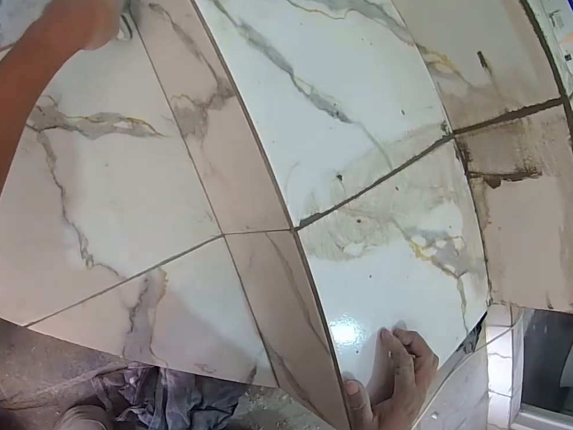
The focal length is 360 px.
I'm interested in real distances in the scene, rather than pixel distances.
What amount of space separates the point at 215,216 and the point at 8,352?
410mm

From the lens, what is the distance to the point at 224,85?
0.316 m

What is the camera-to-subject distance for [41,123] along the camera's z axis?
373 millimetres

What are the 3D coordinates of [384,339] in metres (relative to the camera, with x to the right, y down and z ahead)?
(0.111, 0.128, 0.357)

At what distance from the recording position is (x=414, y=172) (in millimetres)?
404

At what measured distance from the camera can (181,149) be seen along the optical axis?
0.465 metres

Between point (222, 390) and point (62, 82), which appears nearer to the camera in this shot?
point (62, 82)

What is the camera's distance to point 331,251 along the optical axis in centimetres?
33.3

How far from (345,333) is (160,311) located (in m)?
0.245

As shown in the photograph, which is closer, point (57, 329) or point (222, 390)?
point (57, 329)

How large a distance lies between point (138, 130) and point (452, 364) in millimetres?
1028

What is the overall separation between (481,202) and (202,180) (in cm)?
39.8

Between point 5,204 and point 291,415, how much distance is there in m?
0.641

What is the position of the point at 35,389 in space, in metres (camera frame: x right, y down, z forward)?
(-0.395, 0.301, 0.435)

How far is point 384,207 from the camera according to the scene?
0.373 m

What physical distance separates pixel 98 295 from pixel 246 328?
0.695 ft

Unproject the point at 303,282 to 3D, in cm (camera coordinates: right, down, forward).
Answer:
(1.7, 6.4, 34.0)

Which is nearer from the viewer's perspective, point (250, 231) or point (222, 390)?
point (250, 231)

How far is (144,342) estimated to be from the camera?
424 mm

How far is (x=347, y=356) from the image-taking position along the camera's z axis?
33.9cm

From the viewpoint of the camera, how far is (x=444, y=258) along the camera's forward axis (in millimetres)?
424
